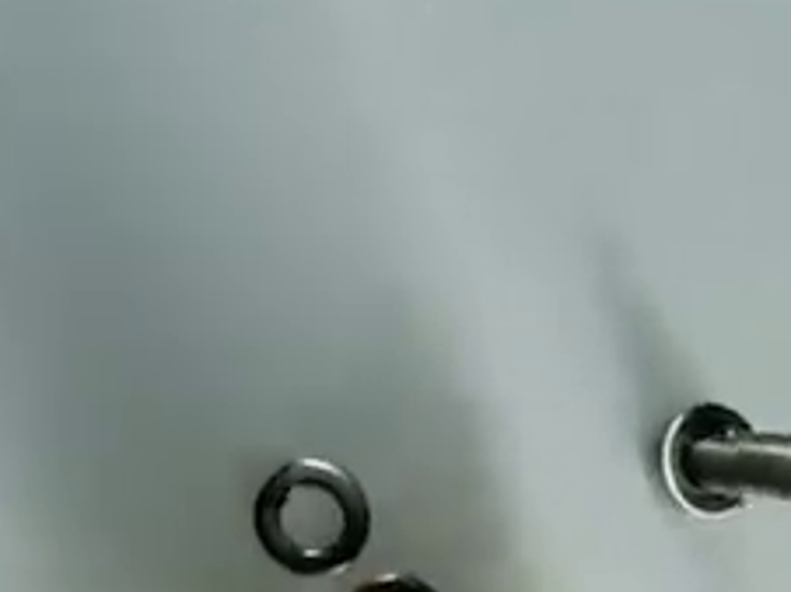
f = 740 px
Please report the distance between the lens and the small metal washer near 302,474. around 12 centimetres
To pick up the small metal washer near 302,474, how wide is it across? around 2 centimetres
